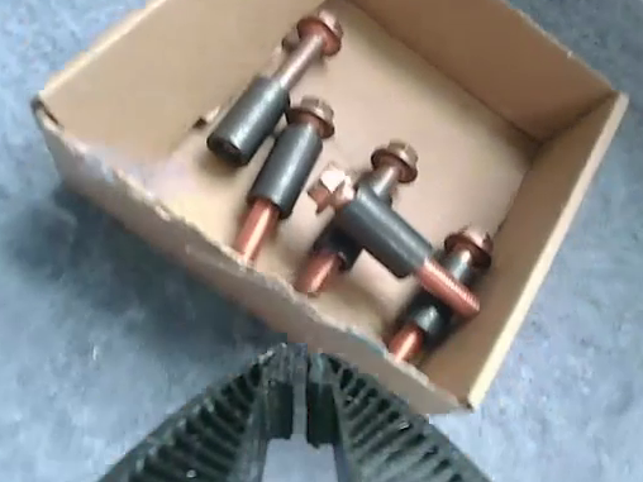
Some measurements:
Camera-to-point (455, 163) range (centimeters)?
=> 25.0 centimeters
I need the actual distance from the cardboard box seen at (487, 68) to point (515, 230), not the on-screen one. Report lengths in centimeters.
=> 7.6 centimeters
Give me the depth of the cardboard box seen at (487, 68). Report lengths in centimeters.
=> 24.9 centimeters
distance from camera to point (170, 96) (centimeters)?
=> 19.8 centimeters
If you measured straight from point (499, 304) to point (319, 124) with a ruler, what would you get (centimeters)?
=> 9.4 centimeters
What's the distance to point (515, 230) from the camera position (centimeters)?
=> 22.3 centimeters
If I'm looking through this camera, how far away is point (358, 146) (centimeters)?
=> 23.9 centimeters
